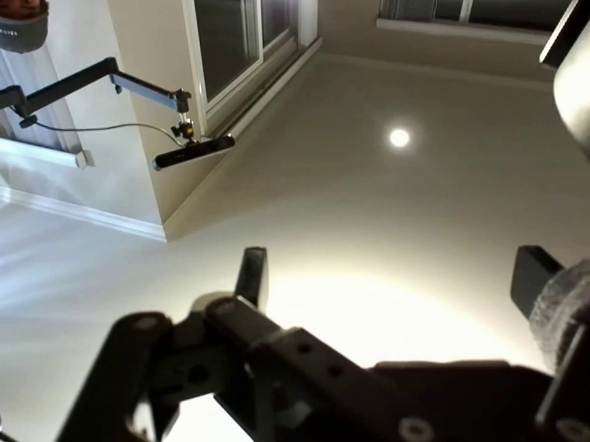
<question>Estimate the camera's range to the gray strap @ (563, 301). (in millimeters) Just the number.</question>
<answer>126</answer>
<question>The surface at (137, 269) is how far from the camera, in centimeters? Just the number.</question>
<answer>225.3</answer>
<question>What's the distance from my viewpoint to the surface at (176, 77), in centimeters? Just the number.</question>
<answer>227.2</answer>
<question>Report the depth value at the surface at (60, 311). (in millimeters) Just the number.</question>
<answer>2045</answer>
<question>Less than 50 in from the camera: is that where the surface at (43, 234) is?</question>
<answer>no</answer>
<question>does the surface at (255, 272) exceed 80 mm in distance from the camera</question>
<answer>yes</answer>
